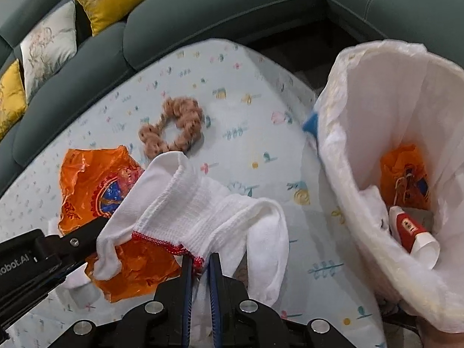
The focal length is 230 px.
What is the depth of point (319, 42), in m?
0.710
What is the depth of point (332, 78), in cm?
14.0
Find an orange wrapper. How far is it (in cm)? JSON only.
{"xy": [95, 179], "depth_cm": 16.7}
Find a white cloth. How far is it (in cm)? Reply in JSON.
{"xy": [176, 208], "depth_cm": 12.6}
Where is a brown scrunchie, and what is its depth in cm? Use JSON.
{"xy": [184, 110], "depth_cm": 21.8}
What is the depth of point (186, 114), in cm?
21.1
